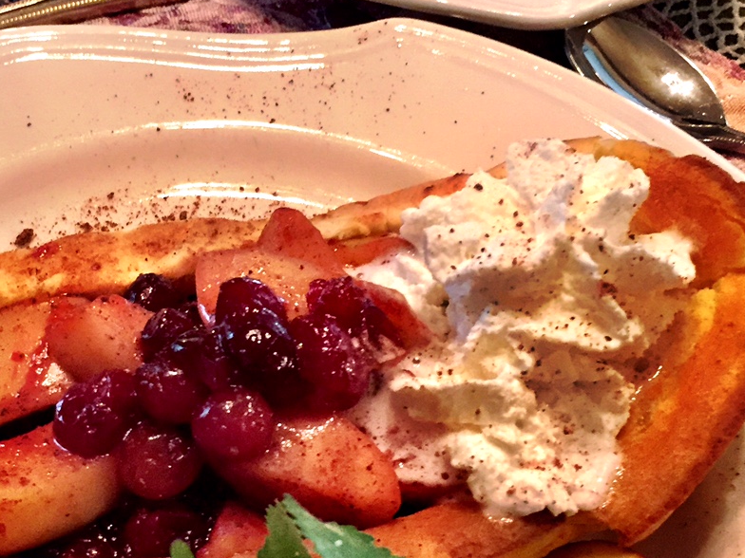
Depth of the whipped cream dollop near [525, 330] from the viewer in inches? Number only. 10.8
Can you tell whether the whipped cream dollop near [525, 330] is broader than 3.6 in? no
